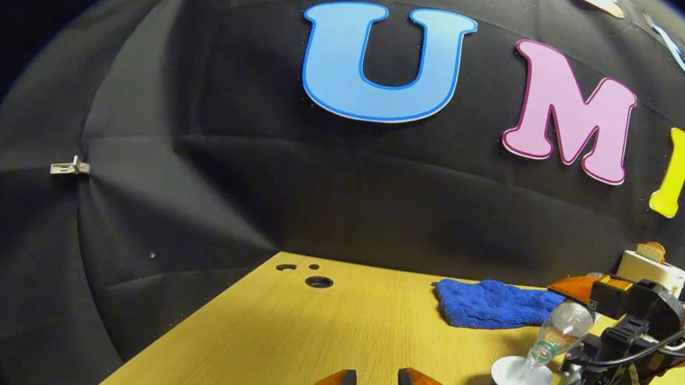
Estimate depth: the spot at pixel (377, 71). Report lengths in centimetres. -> Maybe 48.8 cm.
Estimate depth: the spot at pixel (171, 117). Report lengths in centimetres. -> Maybe 53.8 cm.
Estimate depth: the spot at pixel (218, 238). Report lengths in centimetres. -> Maybe 62.9 cm.
